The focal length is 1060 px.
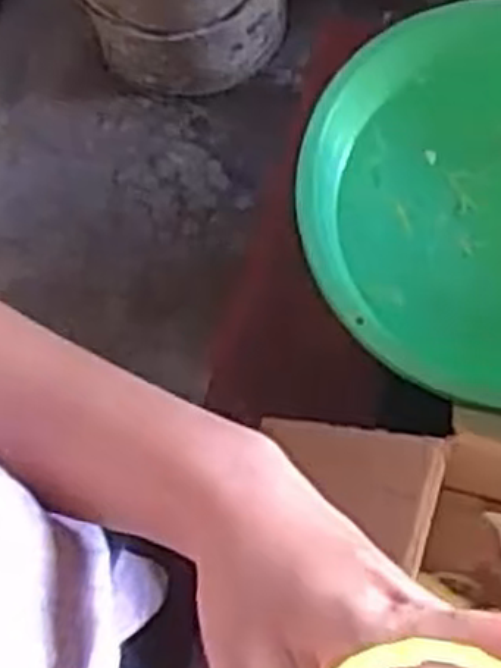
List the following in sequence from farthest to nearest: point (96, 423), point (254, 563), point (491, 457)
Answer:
point (491, 457), point (96, 423), point (254, 563)

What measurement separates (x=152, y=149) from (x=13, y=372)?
1.04 metres

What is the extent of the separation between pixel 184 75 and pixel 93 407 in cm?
108.7

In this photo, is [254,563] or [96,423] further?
[96,423]

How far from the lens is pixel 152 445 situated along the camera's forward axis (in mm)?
358

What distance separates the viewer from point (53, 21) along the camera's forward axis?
1.47m

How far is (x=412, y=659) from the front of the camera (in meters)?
0.28

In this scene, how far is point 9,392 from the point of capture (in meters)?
0.38

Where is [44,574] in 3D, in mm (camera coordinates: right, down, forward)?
(-61, 71, 345)

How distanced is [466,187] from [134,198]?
0.83 m

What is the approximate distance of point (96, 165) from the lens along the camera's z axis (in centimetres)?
142.7

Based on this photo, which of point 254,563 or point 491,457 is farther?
point 491,457

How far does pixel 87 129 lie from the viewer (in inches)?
56.71

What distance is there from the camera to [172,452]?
1.159 feet

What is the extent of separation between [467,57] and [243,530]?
369 mm

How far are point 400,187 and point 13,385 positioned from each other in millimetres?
311

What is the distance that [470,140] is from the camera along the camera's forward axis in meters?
0.61

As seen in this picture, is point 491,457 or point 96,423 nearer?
point 96,423

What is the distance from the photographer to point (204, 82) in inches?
55.12

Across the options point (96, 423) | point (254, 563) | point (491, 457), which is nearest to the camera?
point (254, 563)

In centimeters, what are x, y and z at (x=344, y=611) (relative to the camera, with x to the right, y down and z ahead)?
(2.6, 7.3, 30.1)

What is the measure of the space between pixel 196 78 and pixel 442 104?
2.750 ft

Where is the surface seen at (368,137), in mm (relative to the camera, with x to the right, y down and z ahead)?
(70, -117, 620)
